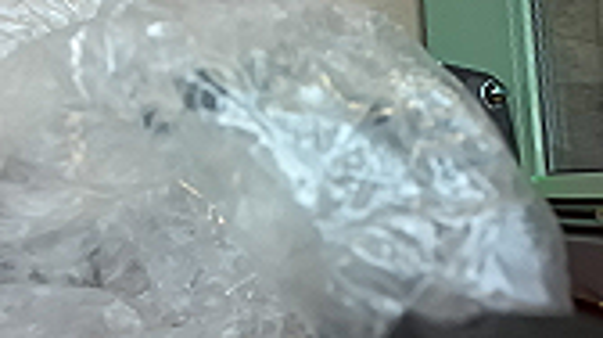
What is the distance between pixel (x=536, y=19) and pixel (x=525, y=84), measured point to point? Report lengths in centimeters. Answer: The distance separating pixel (x=536, y=19) and pixel (x=525, y=84) is roughly 24.2 centimeters.
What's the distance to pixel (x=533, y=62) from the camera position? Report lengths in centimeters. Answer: Relative to the camera, pixel (x=533, y=62) sits at a depth of 68.5 centimeters.
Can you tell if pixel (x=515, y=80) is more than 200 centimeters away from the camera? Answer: No.
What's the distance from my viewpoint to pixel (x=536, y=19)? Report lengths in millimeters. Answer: The distance from the camera to pixel (x=536, y=19) is 795 millimeters.
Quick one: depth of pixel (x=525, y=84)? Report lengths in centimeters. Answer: Along the camera's viewing axis, pixel (x=525, y=84) is 68.3 centimeters out.
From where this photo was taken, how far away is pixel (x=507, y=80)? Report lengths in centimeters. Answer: The distance from the camera to pixel (x=507, y=80) is 69.6 centimeters.
